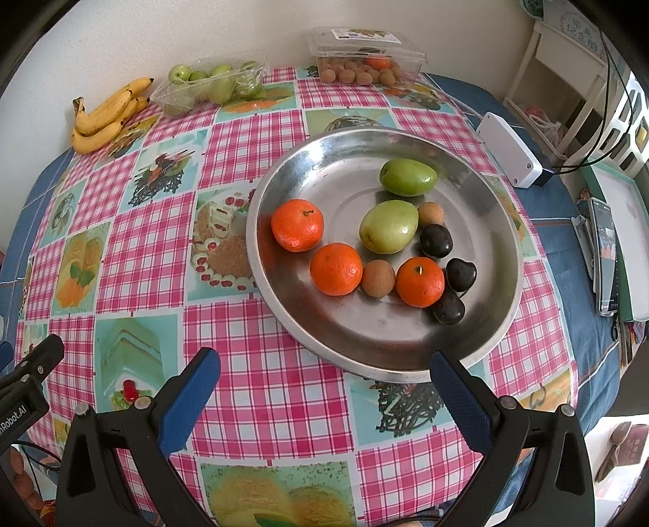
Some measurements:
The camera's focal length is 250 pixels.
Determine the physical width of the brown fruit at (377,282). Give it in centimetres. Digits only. 2.3
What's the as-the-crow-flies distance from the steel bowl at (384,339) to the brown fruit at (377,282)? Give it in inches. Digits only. 1.6
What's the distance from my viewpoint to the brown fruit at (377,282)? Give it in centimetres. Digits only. 16.7
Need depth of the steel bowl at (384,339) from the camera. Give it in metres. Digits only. 0.170
